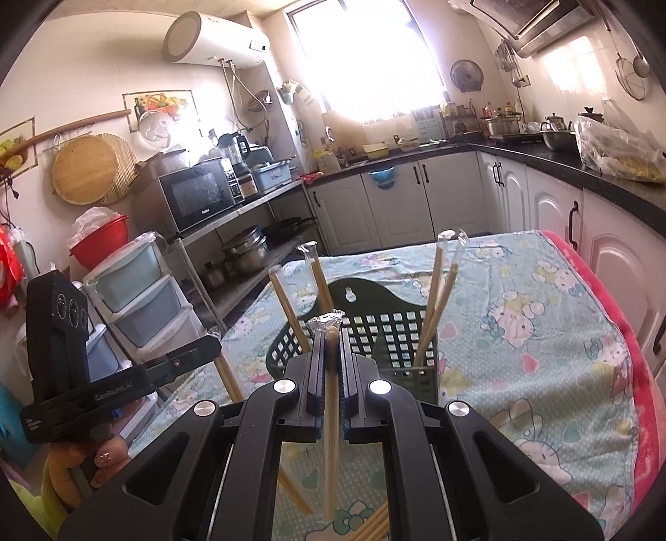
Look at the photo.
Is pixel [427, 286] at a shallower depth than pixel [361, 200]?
Yes
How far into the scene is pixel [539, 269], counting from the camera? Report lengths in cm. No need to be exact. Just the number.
38
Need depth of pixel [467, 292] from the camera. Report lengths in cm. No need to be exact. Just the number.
41
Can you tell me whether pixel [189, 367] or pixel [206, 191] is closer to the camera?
pixel [189, 367]
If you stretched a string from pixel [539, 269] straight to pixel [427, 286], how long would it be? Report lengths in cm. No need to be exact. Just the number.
24
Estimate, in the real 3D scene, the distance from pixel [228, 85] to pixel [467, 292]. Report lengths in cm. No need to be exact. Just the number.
204
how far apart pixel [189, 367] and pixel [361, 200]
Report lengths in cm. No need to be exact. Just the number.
174
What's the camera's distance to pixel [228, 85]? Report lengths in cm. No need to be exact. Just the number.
142
